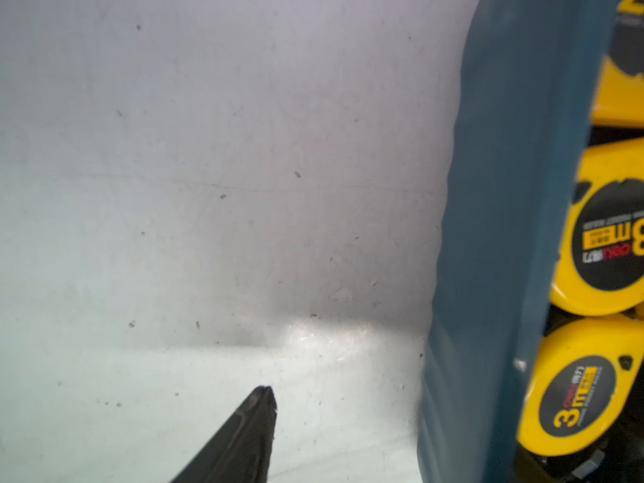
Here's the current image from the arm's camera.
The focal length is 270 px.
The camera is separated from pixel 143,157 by 0.095 metres.
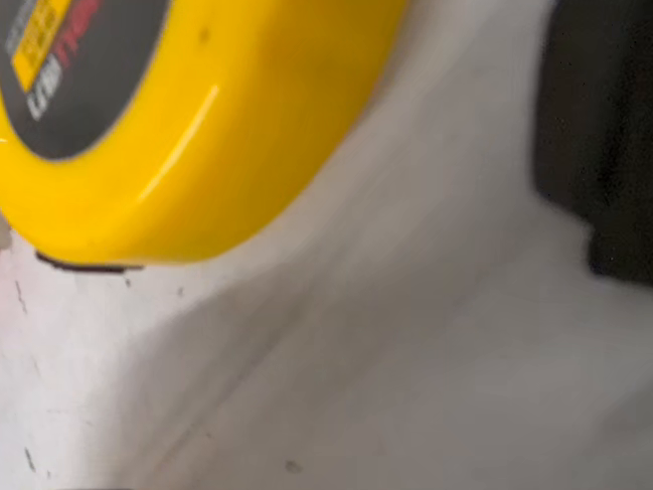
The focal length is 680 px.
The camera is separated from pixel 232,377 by 0.095 metres.
